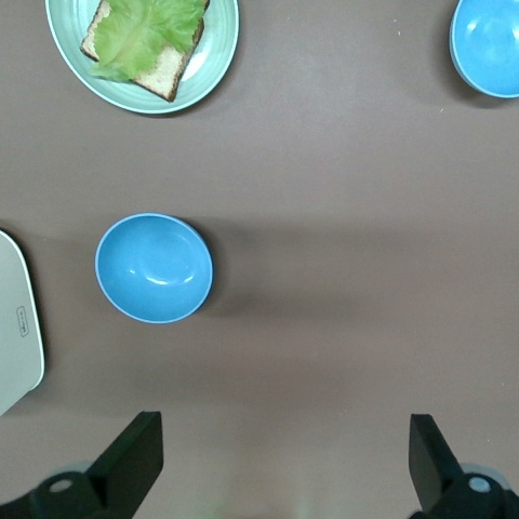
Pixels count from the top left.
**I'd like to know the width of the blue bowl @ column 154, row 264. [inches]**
5.4 inches

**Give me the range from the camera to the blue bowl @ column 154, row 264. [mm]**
541 millimetres

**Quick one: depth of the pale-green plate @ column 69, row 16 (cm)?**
45.6 centimetres

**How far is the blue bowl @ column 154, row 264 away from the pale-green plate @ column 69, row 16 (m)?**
0.291 metres

